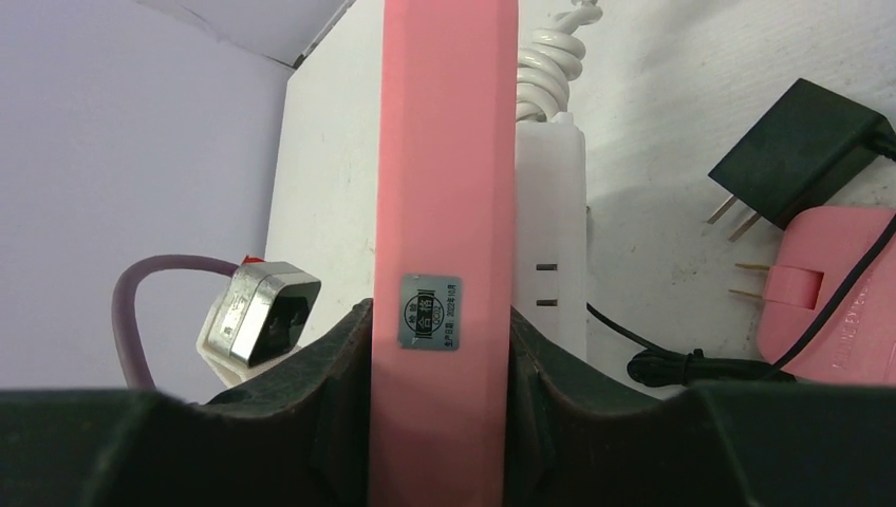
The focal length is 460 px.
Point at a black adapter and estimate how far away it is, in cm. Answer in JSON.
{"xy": [799, 147], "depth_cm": 17.2}
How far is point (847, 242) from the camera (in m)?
0.16
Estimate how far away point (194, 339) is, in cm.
69.8
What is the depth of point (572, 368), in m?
0.09
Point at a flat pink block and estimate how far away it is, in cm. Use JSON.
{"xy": [443, 157], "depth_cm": 9.7}
